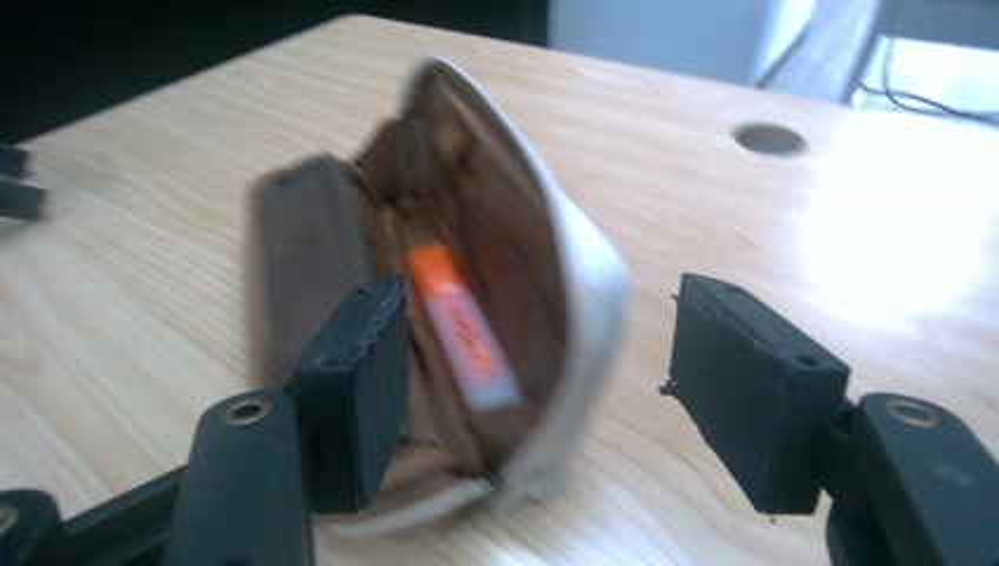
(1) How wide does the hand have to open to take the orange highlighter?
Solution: 0.9 inches
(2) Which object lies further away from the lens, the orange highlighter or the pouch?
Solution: the pouch
